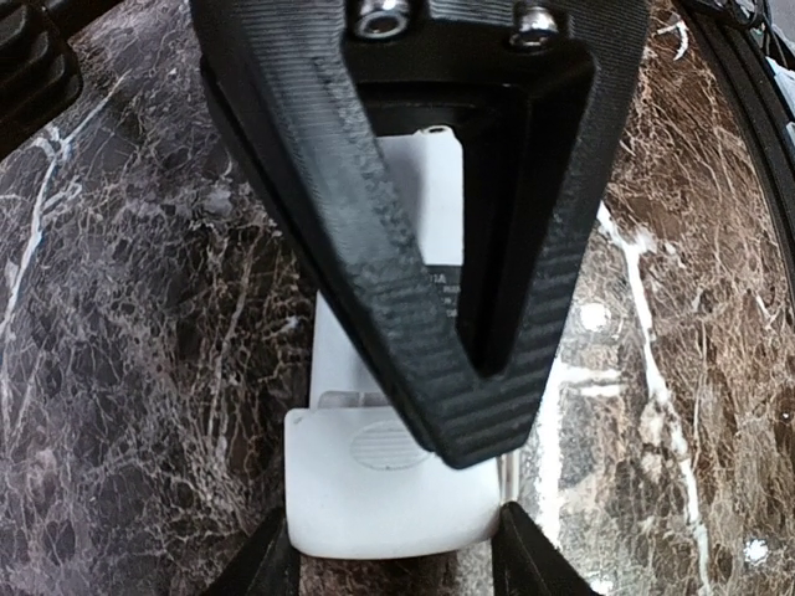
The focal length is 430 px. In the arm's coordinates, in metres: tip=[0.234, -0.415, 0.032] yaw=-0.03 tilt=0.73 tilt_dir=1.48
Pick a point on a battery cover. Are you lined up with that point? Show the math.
Battery cover: pixel (373, 497)
Spot straight below the gripper: (397, 525)
Error right in the image ≈ -0.005 m
Error up in the image ≈ 0.009 m
Image right, in the arm's axes = (cos(yaw), sin(yaw)) = (cos(-0.03), sin(-0.03)) = (1.000, -0.030)
Image up, in the arm's axes = (-sin(yaw), cos(yaw)) = (0.030, 1.000)
Move = error right × image right + error up × image up = -0.005 × (1.000, -0.030) + 0.009 × (0.030, 1.000) = (-0.005, 0.009) m
Target = tip + move = (0.234, -0.415) + (-0.005, 0.009) = (0.229, -0.406) m
Length of the move = √((-0.005)² + 0.009²) = 0.010 m
Lined up (within 0.02 m)? 0.010 < 0.02, so yes
